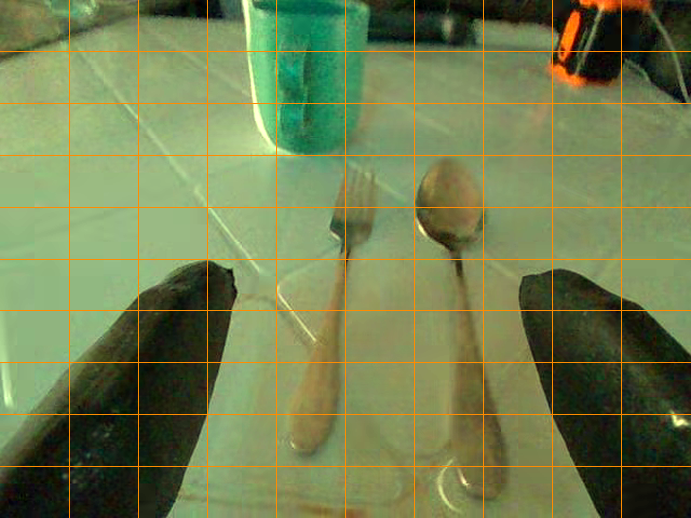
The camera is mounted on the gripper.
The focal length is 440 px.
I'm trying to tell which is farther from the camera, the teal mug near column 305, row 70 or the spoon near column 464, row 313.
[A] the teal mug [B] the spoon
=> A
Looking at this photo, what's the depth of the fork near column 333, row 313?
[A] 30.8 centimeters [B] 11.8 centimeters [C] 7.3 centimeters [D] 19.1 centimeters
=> D
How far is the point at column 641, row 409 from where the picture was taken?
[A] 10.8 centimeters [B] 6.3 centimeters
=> B
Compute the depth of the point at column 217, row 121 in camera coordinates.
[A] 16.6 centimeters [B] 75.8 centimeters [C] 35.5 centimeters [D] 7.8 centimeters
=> C
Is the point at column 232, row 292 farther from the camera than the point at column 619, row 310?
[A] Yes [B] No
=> A
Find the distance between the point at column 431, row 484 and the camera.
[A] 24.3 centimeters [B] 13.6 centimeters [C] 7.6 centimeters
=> B
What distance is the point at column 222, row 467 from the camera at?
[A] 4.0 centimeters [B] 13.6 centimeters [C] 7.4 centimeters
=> B
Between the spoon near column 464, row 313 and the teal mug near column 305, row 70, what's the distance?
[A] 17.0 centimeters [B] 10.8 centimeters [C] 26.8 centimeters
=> A
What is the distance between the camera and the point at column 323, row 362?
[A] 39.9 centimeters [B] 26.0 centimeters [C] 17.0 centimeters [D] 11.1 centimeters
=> C
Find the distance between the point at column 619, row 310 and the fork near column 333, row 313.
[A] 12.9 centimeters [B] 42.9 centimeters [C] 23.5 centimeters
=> A
